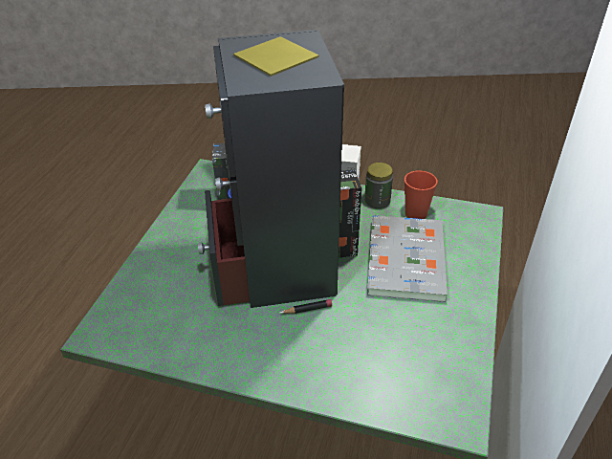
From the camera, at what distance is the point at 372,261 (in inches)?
53.72

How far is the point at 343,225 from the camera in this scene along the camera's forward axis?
4.406 ft

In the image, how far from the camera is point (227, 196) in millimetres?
1515

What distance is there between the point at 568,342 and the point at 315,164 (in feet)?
1.747

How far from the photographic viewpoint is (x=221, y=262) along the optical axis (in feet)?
3.966

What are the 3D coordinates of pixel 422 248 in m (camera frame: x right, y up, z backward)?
(0.270, -0.043, -1.396)

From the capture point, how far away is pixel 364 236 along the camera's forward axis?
1.464m

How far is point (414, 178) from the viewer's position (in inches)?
58.84

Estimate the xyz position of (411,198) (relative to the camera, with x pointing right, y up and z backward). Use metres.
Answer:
(0.257, 0.076, -1.459)

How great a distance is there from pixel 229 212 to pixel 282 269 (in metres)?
0.229

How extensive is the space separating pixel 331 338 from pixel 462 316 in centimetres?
28.5

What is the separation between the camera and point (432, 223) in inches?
57.58

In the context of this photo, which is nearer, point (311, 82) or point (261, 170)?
point (311, 82)

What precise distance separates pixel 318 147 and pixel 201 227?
1.791 ft

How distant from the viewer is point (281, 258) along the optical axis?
1.214 metres

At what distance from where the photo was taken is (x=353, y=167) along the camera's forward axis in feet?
4.484

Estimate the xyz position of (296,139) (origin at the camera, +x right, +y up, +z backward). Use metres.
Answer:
(-0.016, 0.156, -1.034)

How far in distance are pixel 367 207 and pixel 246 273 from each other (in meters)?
0.446

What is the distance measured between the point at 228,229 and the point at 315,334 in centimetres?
34.5
